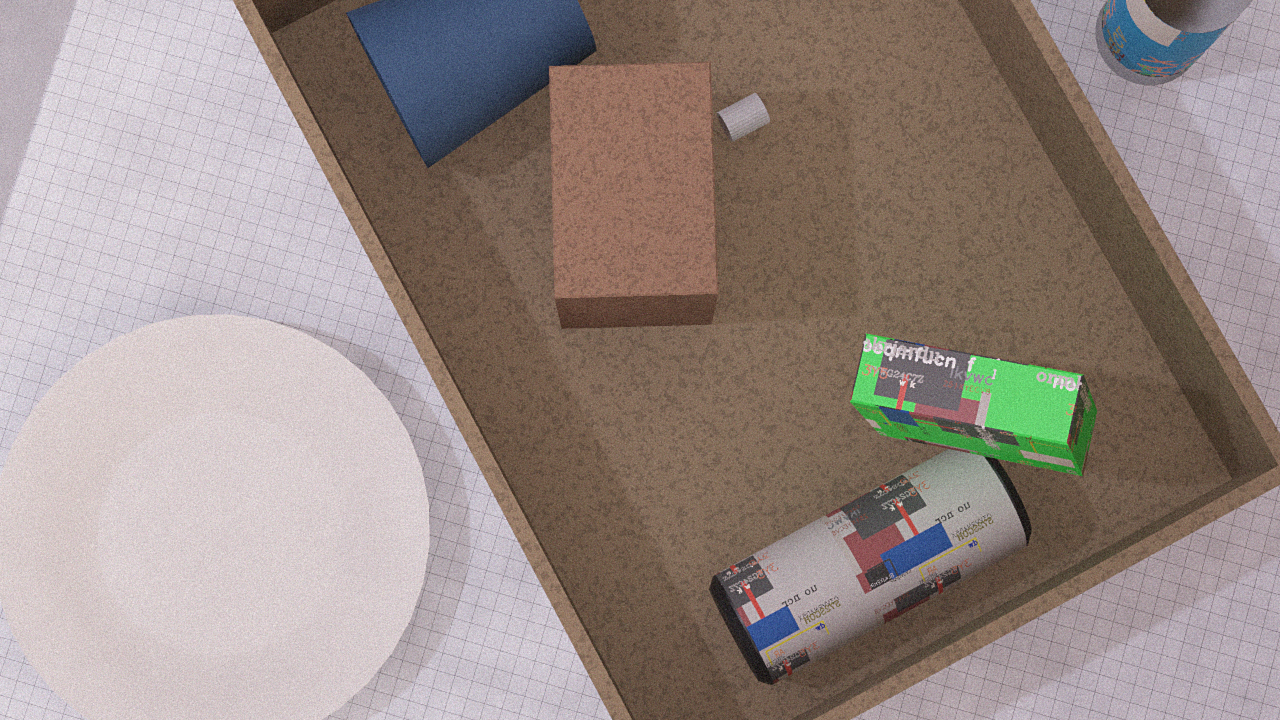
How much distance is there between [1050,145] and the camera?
988 millimetres

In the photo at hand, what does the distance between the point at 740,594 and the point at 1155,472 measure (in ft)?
0.66

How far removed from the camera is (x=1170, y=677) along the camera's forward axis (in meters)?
0.97

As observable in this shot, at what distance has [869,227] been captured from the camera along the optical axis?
99.6 centimetres

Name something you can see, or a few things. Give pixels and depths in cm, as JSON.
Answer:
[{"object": "can", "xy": [870, 561], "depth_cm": 92.4}, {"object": "box", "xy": [633, 195], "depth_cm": 90.8}]

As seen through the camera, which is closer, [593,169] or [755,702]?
[593,169]

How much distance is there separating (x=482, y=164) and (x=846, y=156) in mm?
166

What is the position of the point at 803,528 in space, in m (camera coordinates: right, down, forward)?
(0.070, 0.073, 0.946)

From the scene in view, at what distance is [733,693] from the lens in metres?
0.97

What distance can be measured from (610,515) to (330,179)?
7.66 inches

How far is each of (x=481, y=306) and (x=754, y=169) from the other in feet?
0.46

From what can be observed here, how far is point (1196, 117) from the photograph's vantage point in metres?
1.01

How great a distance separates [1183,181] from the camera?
1002 mm

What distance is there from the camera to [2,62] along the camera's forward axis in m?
1.81

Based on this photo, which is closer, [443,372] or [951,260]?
[443,372]

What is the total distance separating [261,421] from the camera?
0.98m

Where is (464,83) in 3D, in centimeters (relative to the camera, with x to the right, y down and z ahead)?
(-7.5, -11.8, 93.7)
